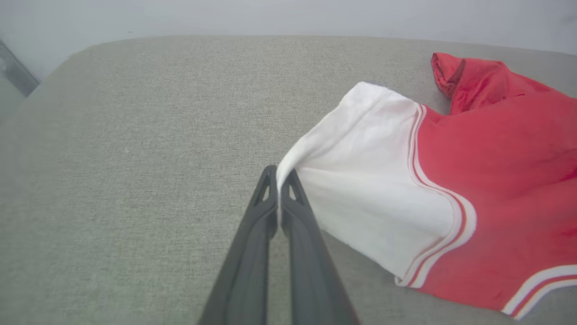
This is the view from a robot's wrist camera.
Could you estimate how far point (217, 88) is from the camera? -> Roughly 10.6 in from the viewpoint.
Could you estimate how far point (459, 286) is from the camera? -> Roughly 6.0 in from the viewpoint.
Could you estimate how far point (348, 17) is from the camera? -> Roughly 19.9 in from the viewpoint.
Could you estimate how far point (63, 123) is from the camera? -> Roughly 9.4 in from the viewpoint.
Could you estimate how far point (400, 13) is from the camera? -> Roughly 19.8 in from the viewpoint.
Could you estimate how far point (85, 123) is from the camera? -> Roughly 9.3 in from the viewpoint.
